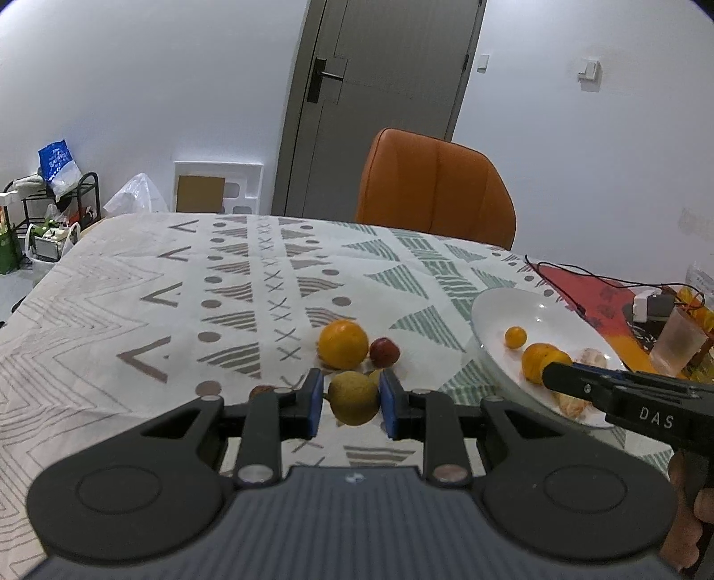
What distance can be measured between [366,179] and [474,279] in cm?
34.9

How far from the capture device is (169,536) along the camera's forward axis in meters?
0.038

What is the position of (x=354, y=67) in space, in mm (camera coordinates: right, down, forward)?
(7, -1132, 1349)

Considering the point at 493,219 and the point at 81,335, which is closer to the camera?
the point at 81,335

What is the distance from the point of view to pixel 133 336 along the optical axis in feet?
0.747

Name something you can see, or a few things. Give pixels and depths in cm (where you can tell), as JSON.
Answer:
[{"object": "yellow-green fruit", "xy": [354, 398], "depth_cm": 13.3}, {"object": "red fruit", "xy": [385, 353], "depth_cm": 26.6}, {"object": "plastic cup", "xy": [678, 341]}, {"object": "orange chair", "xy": [435, 188], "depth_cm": 81.3}]

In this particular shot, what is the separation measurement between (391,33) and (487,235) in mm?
1241

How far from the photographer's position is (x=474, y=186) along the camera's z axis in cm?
82.6

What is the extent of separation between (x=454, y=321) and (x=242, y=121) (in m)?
1.516

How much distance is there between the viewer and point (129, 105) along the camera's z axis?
1.159m

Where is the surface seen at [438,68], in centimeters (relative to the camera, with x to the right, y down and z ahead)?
(45.1, -121.5, 141.5)

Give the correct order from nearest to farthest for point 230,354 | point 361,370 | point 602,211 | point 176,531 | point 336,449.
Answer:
point 176,531 < point 336,449 < point 230,354 < point 361,370 < point 602,211

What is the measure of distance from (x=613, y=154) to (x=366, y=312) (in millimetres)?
1020

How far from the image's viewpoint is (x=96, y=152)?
1.227 metres

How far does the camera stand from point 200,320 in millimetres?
264

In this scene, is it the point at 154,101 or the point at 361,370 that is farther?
the point at 154,101

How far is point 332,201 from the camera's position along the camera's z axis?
173.2 centimetres

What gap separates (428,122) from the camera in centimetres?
158.6
